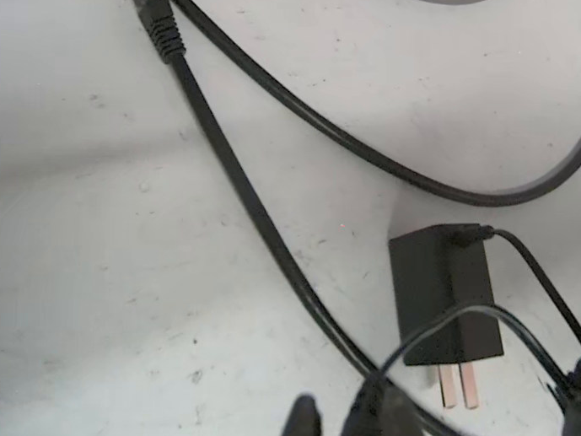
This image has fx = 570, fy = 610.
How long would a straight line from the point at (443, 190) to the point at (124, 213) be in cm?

About 14.6 centimetres

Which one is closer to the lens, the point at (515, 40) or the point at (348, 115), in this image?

The point at (348, 115)

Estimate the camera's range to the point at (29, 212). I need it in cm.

About 19.6 centimetres

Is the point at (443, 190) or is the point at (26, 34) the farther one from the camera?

The point at (443, 190)

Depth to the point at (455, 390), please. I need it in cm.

About 25.8 centimetres

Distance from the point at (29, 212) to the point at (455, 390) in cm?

About 18.1 centimetres

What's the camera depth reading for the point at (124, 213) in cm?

About 20.9 centimetres

